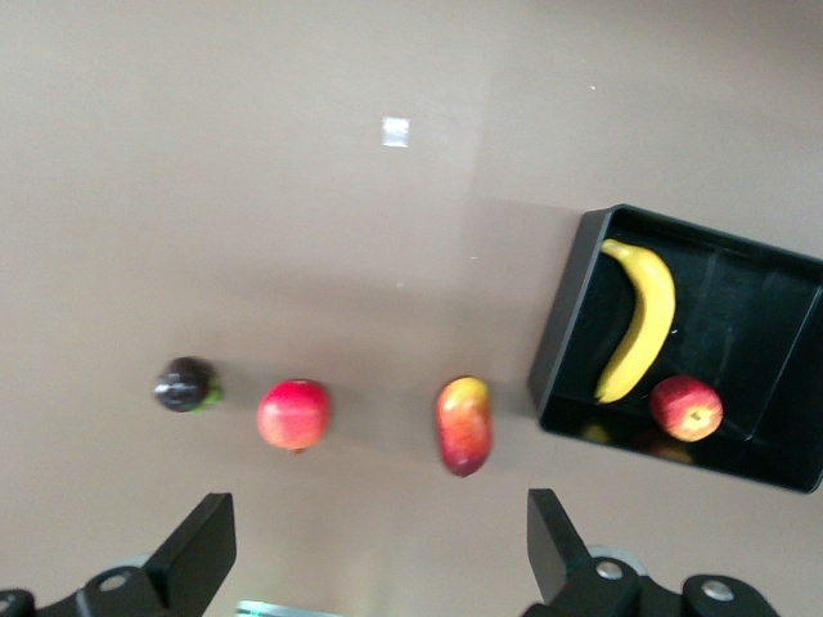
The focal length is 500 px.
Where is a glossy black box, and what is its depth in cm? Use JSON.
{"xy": [747, 328], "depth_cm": 59.7}
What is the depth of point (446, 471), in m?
0.64
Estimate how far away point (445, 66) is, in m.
0.52
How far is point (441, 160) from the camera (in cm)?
54.5
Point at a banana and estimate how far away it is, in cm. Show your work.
Pixel: (647, 333)
Endpoints: (633, 387), (638, 247)
Apparent span = sqrt((638 - 633)^2 + (387 - 247)^2) = 140 px
Physical span ≈ 16.0 cm
Distance from the camera = focal length * physical span / apparent span = 500 * 16.0 / 140 = 57.1 cm
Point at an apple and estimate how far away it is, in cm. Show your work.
Pixel: (687, 408)
Endpoints: (664, 429), (707, 386)
Apparent span = sqrt((707 - 664)^2 + (429 - 386)^2) = 61 px
Physical span ≈ 6.9 cm
Distance from the camera = focal length * physical span / apparent span = 500 * 6.9 / 61 = 56.6 cm
